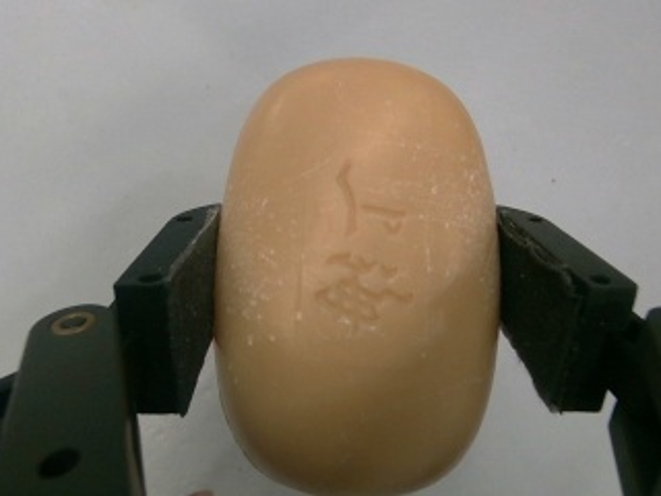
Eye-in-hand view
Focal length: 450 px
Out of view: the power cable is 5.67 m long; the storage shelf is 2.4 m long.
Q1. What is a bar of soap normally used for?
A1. Washing hands or body

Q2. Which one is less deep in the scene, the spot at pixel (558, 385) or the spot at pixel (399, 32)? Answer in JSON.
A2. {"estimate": "spot at pixel (558, 385)"}

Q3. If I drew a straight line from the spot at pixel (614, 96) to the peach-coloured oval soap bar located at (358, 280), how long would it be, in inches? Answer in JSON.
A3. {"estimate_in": 7.2}

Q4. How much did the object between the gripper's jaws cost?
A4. I can't tell its price from the photo.

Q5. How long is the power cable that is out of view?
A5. 5.67 m

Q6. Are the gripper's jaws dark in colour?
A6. Yes, they are.

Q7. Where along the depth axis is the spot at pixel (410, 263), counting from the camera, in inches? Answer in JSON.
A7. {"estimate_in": 3.1}

